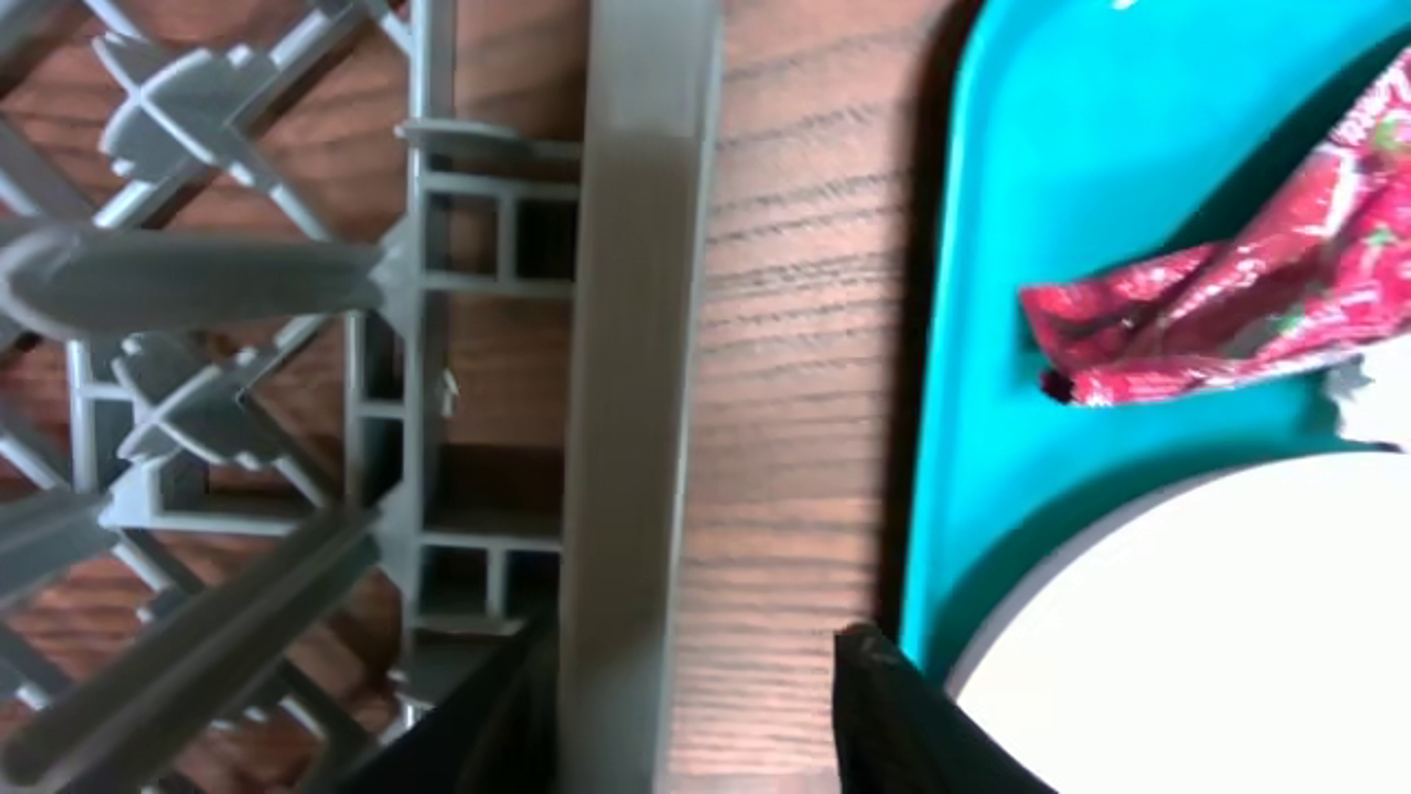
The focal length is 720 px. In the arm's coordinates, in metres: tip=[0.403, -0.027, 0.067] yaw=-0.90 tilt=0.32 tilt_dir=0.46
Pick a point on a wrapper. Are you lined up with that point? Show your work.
Wrapper: pixel (1235, 309)
Where the gripper would land: (681, 496)
Offset right in the picture ≈ 0.108 m
Offset up in the picture ≈ 0.046 m
Picture right, in the arm's axes = (cos(yaw), sin(yaw)) = (cos(-0.90), sin(-0.90)) = (0.622, -0.783)
Picture up, in the arm's axes = (-sin(yaw), cos(yaw)) = (0.783, 0.622)
Move = offset right * picture right + offset up * picture up = 0.108 * (0.622, -0.783) + 0.046 * (0.783, 0.622) = (0.103, -0.056) m
New position = tip + move = (0.403, -0.027) + (0.103, -0.056) = (0.506, -0.083) m
Distance to move = sqrt(0.103^2 + (-0.056)^2) = 0.117 m
Lined up (within 0.02 m)? 0.117 >= 0.02, so no
